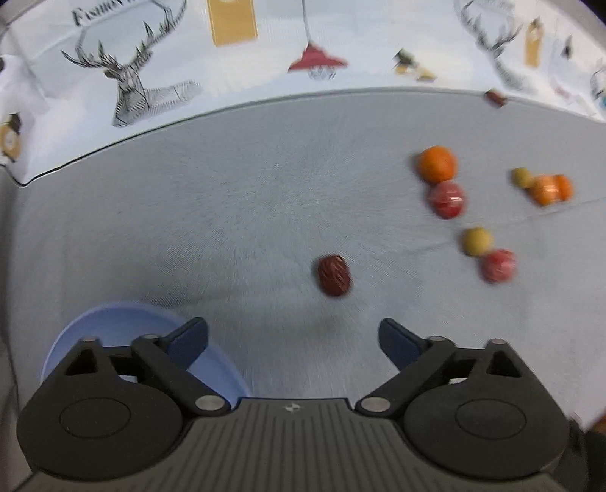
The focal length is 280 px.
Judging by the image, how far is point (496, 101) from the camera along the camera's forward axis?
0.291m

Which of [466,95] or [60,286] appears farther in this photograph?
[466,95]

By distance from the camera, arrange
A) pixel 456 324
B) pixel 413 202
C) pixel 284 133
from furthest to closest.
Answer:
pixel 284 133 > pixel 413 202 > pixel 456 324

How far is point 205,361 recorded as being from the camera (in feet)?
0.568

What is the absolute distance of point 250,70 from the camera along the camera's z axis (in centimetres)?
29.9

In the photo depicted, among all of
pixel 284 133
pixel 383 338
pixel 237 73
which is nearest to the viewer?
pixel 383 338

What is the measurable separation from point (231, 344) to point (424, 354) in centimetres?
14.3

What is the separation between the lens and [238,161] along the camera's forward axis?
25.0 centimetres

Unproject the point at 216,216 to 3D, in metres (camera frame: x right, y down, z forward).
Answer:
(-0.065, -0.031, 0.229)

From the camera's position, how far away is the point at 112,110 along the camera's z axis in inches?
11.09

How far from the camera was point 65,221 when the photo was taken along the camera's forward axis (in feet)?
0.735

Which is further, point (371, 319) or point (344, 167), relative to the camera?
point (344, 167)

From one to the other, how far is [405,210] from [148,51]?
379 millimetres

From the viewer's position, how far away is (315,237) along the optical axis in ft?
0.729

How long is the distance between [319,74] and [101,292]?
0.338m

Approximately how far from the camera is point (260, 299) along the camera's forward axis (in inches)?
8.02

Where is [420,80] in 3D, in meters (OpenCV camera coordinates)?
(0.171, -0.235, 0.303)

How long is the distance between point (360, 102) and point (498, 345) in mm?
289

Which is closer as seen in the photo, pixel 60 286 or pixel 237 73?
pixel 60 286

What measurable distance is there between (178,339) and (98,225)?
19.3 centimetres

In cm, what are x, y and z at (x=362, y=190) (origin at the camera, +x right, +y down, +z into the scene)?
(5.9, -5.5, 23.9)

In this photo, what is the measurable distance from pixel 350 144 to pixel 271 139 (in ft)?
0.254

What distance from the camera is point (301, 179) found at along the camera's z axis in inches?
9.54
